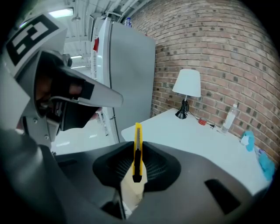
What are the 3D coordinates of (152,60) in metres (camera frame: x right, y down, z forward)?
(0.152, -0.528, 0.616)

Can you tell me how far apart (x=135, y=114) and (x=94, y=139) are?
1082 mm

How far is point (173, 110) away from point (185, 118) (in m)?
0.16

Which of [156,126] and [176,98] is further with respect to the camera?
[176,98]

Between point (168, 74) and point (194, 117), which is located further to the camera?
point (168, 74)

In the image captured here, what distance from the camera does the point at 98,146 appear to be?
98.3cm

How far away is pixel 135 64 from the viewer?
0.52 meters

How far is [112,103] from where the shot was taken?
0.10 m

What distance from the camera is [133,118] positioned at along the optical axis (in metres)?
0.73

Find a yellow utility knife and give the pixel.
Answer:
(137, 139)

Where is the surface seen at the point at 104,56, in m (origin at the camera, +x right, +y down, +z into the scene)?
(-0.234, -0.362, 0.349)

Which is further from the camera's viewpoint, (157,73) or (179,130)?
(157,73)

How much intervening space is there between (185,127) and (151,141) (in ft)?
0.88

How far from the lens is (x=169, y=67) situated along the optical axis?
0.59 metres

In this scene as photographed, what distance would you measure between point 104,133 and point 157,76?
4.688 feet

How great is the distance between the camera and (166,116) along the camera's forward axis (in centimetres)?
51.4

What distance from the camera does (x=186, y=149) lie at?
23.6 centimetres

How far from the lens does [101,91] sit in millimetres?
76
